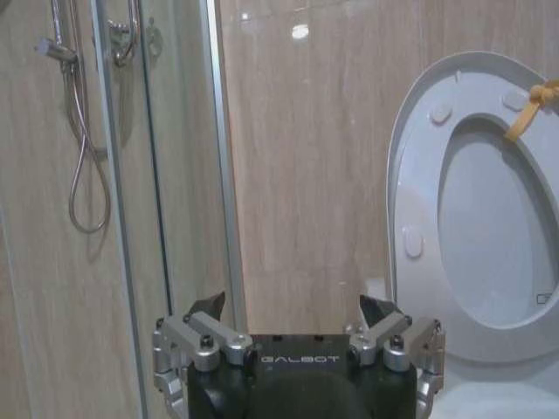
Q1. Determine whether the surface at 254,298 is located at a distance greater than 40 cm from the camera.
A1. yes

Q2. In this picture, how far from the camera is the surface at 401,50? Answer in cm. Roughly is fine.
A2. 83 cm

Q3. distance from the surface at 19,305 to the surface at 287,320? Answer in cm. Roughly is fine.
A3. 96 cm

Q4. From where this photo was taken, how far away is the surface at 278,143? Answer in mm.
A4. 904 mm

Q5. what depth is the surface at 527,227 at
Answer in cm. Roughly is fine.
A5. 55 cm

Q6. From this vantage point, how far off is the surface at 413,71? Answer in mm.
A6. 827 mm

